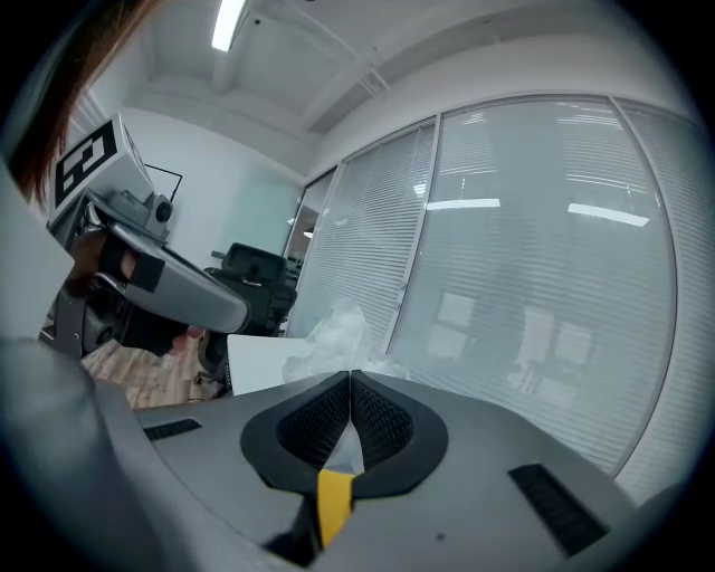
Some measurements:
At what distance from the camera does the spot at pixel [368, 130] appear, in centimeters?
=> 125.5 centimeters
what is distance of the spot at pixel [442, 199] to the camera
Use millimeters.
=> 673 millimeters
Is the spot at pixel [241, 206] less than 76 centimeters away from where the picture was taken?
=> no
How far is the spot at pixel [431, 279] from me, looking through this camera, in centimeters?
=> 64.9 centimeters
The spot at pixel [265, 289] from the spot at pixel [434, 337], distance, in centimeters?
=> 79.3 centimeters
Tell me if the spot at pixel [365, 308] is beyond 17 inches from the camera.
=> yes
